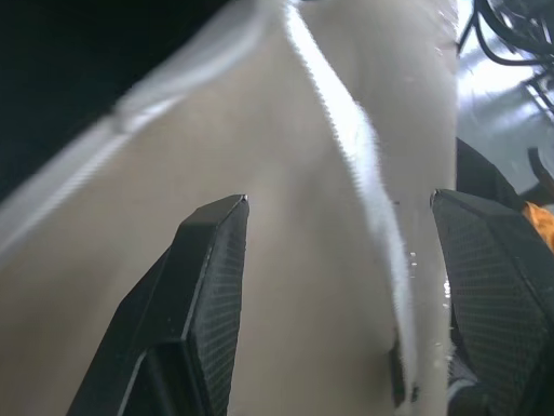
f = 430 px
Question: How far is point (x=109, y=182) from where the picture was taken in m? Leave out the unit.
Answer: 0.125

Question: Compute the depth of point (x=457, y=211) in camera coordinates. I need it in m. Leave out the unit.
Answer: 0.087

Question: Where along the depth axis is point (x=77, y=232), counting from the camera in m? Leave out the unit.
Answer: 0.115

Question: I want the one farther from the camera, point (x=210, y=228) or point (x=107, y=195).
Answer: point (x=107, y=195)

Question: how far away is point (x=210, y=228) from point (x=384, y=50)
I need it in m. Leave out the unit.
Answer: 0.232

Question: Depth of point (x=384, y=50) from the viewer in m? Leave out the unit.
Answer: 0.268

